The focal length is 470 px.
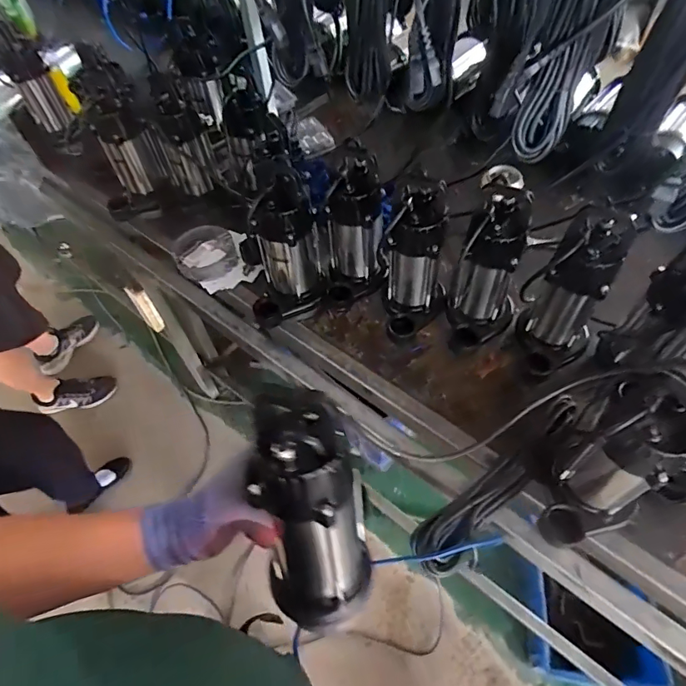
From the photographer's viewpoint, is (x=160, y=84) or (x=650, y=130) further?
(x=160, y=84)

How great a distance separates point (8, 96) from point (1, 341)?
662 mm

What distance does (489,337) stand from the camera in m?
0.852

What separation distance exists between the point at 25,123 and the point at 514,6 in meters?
1.306

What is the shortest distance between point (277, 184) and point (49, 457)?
0.850 meters

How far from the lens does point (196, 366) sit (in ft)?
5.245

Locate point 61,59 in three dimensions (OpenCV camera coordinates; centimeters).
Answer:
(-84.1, -84.6, 139.3)

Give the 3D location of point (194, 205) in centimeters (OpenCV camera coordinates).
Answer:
(-34.6, -32.1, 108.6)

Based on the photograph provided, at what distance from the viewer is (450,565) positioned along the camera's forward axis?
0.672 m

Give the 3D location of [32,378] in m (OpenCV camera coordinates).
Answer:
(-1.129, 0.129, 1.700)

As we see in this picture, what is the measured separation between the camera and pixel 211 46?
3.549ft

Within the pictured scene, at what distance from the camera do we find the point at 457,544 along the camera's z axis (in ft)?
2.237

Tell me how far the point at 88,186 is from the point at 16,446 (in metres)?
0.651

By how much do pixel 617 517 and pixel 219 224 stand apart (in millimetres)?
964

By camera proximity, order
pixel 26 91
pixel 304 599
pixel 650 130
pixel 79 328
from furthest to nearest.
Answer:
pixel 79 328 → pixel 26 91 → pixel 650 130 → pixel 304 599

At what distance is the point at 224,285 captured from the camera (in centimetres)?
102.5

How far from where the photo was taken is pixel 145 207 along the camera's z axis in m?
1.091

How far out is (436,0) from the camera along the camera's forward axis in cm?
60.4

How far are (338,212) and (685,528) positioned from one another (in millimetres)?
739

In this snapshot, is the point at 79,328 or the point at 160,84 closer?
the point at 160,84

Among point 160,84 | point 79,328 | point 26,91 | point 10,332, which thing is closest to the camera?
point 160,84

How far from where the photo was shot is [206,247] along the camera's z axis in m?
1.060
